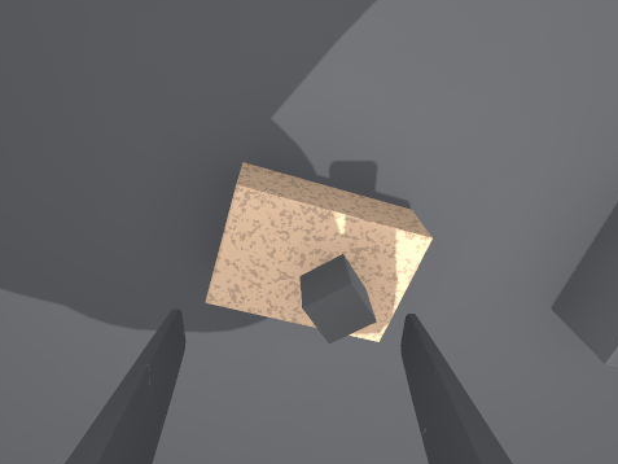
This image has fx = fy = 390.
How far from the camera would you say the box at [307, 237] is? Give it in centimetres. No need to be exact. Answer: 14 centimetres, roughly.
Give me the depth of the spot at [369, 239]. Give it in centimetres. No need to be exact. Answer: It's about 14 centimetres away.
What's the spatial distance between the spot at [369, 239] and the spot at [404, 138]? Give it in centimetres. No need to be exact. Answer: Roughly 4 centimetres.
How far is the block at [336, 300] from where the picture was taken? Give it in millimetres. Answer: Roughly 132 millimetres from the viewpoint.
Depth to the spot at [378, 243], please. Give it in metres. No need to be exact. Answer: Roughly 0.14 metres.
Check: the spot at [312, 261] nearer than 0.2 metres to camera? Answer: yes
